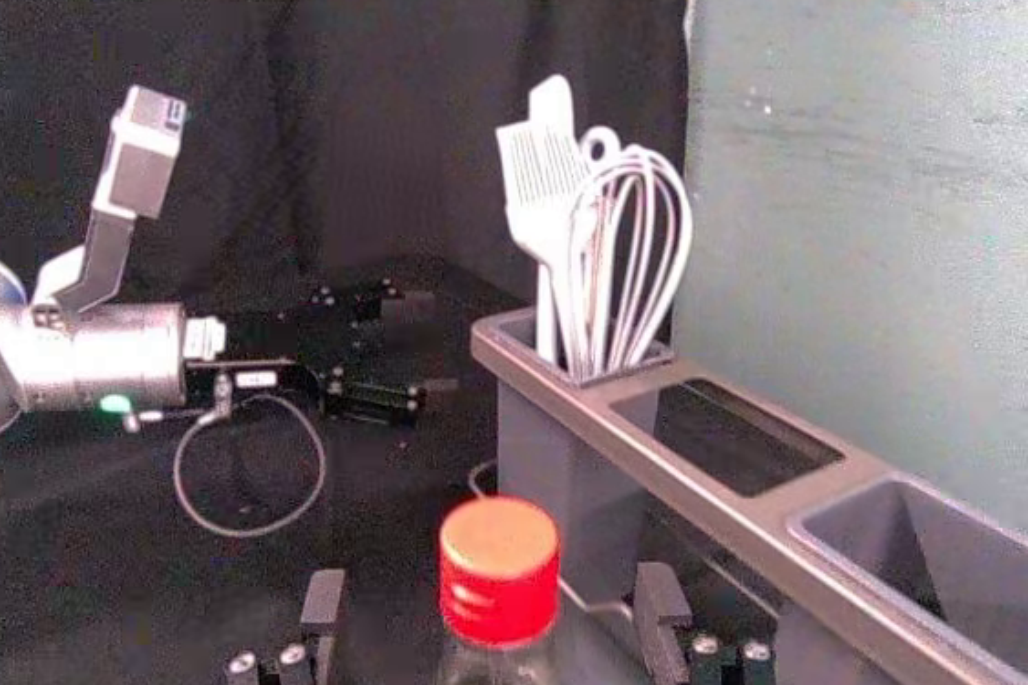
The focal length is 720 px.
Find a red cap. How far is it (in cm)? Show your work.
Position in the image: (499, 541)
Edges: (499, 497), (499, 643)
Size in the image = 643 − 497 = 146 px
Physical size ≈ 3.5 cm
Distance = focal length × physical size / size in the image = 720 × 3.5 / 146 = 17.3 cm
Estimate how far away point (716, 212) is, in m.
0.880
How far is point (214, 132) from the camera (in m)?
0.743
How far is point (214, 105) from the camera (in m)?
0.732
